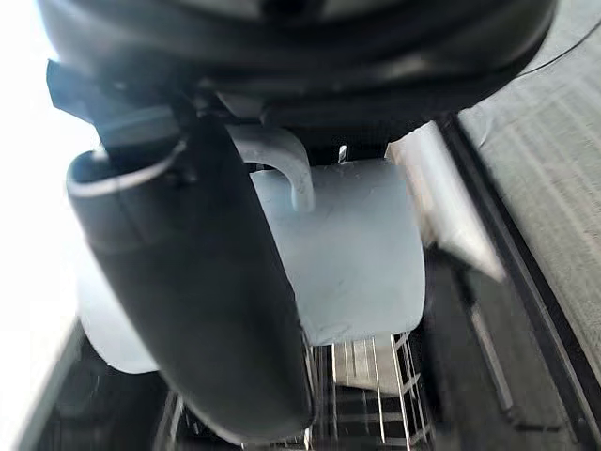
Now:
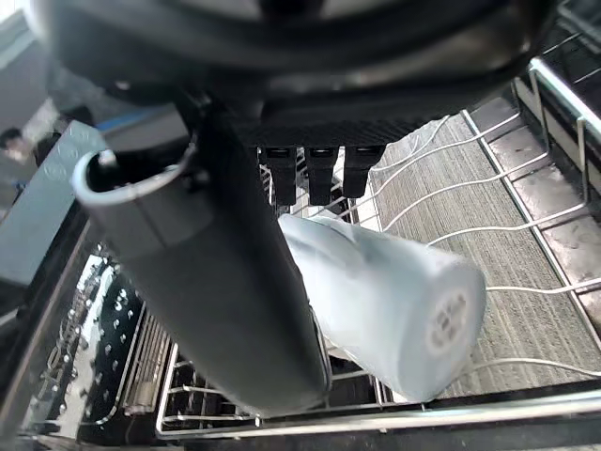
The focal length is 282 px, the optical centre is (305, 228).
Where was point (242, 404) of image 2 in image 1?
on the gripper
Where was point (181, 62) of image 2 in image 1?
on the gripper
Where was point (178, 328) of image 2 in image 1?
on the gripper
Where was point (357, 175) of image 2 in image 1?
on the gripper
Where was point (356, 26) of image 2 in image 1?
on the gripper
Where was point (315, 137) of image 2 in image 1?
on the gripper
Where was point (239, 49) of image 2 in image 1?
on the gripper
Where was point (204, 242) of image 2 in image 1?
on the gripper
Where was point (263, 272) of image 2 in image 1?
on the gripper
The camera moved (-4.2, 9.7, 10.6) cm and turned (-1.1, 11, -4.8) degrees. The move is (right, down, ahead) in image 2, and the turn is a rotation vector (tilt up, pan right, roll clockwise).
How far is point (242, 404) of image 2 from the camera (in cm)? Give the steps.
Match in image 1: it moves with the camera, so can't triangulate
Depth by eye ≈ 7.5 cm
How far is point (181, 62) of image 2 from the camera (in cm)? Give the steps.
Match in image 1: it moves with the camera, so can't triangulate
Depth by eye ≈ 4.5 cm
